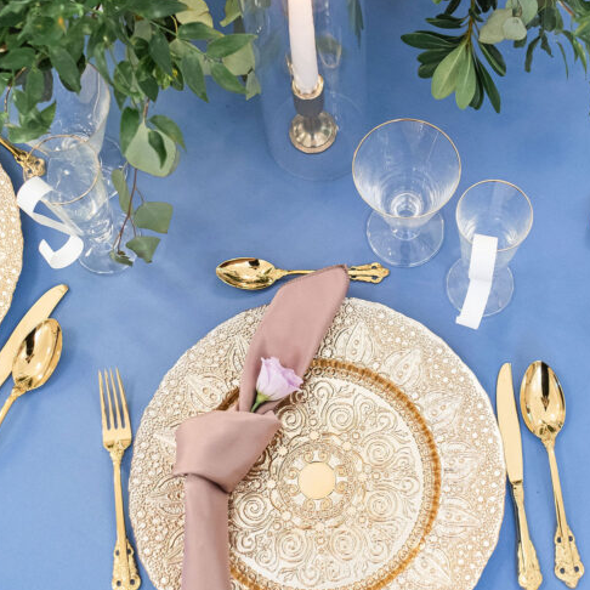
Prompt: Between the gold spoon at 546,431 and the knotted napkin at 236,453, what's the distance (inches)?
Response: 10.6

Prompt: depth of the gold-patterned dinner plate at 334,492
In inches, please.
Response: 35.4

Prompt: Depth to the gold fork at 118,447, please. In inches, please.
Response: 36.7

